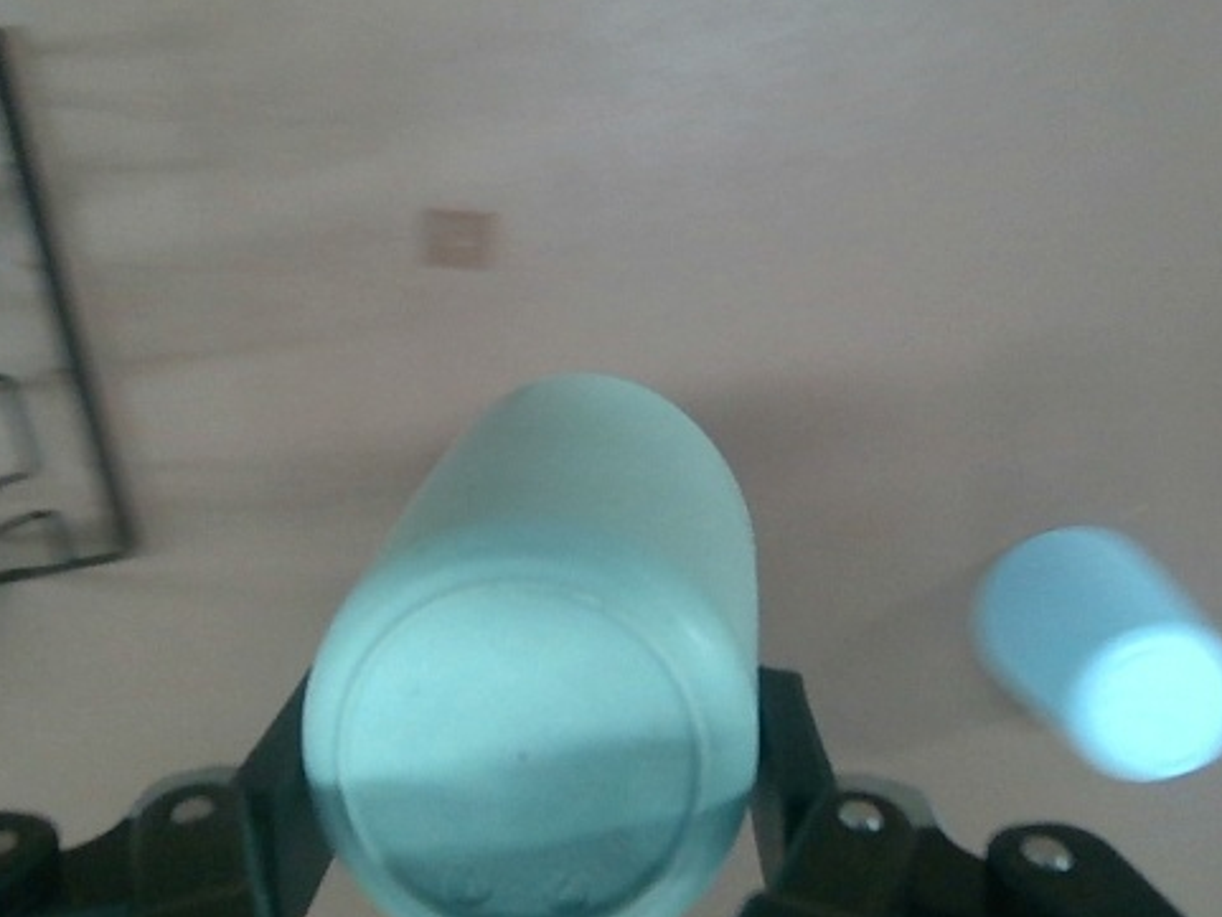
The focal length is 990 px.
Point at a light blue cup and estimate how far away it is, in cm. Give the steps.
Pixel: (532, 697)
Edge pixels: (313, 669), (755, 669)
Size in pixels = 755 − 313 = 442 px
Real size ≈ 5.4 cm
Distance from the camera = focal length × real size ÷ size in pixels = 990 × 5.4 ÷ 442 = 12.1 cm
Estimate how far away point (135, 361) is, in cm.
41.3
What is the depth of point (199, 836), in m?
0.108
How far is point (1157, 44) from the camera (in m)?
0.379
